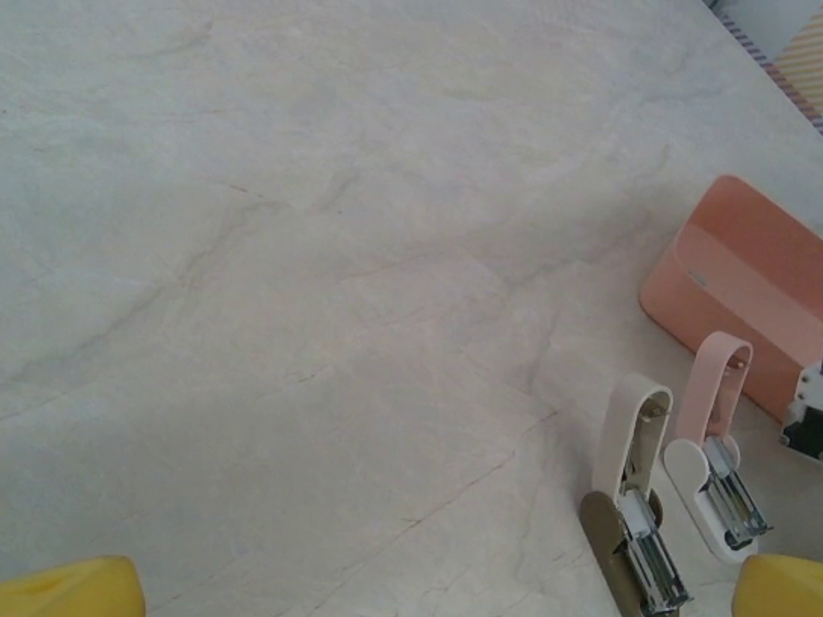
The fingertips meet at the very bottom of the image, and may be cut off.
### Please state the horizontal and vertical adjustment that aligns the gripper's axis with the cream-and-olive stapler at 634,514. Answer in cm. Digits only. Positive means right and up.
9.0, -10.4

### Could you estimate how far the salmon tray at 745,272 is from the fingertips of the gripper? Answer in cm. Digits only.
41.3

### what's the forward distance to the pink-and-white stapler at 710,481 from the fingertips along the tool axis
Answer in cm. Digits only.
17.0

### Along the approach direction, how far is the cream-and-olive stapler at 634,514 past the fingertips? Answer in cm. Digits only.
14.1

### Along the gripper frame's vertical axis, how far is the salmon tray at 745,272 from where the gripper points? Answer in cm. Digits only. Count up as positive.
-5.5

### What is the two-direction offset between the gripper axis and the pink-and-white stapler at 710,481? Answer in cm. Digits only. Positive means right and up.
13.7, -10.9

